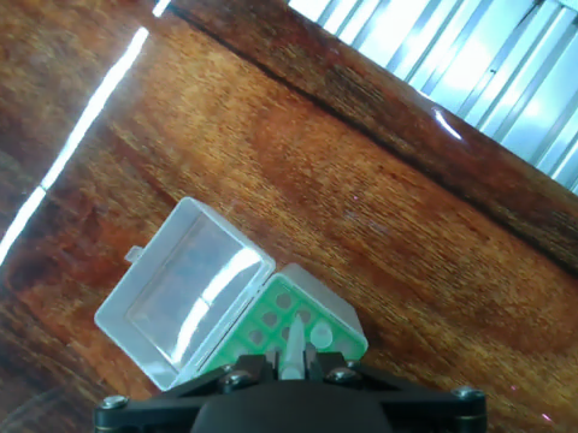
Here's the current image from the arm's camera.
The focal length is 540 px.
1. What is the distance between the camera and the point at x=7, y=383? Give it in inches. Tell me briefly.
Around 22.1 inches.
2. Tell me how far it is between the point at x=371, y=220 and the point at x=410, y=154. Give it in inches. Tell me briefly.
The distance is about 2.9 inches.
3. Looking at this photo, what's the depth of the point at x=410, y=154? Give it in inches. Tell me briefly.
20.3 inches from the camera.
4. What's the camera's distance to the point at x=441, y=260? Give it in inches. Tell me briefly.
About 20.3 inches.
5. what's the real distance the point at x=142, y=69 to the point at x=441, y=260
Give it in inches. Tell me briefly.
Around 13.5 inches, point to point.
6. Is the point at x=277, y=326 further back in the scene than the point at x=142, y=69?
No
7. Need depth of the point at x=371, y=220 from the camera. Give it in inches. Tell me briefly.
Somewhere near 20.5 inches.
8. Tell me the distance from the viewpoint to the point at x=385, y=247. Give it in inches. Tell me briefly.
Its depth is about 20.5 inches.
